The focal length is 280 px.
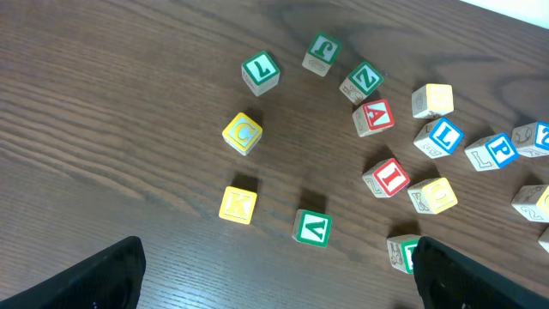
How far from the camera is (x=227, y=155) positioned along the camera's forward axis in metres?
0.299

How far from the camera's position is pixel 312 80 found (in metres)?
0.322

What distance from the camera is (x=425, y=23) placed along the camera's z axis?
0.348 metres

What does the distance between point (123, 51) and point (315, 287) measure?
32.8 cm

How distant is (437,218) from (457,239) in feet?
0.102

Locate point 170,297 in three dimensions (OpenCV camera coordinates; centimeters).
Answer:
(-10.5, 14.0, 27.1)

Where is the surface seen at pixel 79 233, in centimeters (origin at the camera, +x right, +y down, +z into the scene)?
(-19.6, 7.8, 27.3)

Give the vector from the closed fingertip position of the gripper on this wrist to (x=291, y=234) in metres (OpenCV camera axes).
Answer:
(0.016, 0.050, 0.196)

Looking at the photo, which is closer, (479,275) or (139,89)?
(479,275)

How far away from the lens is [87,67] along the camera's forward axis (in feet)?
0.987

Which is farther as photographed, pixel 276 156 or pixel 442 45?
pixel 442 45

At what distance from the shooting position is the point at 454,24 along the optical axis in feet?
1.154

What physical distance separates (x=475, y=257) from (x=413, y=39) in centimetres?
26.4

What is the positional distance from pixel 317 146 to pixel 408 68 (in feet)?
0.496

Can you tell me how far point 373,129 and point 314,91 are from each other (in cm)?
8.0

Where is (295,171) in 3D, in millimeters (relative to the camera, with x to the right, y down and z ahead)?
(20, 18, 303)

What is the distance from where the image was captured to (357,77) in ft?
0.967

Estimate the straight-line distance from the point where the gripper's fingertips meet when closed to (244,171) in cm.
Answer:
20.6

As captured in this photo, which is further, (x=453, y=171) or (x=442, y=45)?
(x=442, y=45)

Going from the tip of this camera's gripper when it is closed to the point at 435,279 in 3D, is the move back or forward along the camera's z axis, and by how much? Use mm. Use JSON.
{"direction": "back", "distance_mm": 17}

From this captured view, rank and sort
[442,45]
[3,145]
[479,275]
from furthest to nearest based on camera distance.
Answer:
1. [442,45]
2. [3,145]
3. [479,275]

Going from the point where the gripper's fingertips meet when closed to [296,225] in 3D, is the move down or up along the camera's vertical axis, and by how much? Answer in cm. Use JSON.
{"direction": "down", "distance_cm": 3.7}

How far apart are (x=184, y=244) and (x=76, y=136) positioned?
159 millimetres

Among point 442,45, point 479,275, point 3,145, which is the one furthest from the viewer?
point 442,45

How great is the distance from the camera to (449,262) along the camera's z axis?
0.074m

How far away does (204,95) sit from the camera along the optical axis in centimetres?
30.7

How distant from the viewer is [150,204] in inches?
11.17
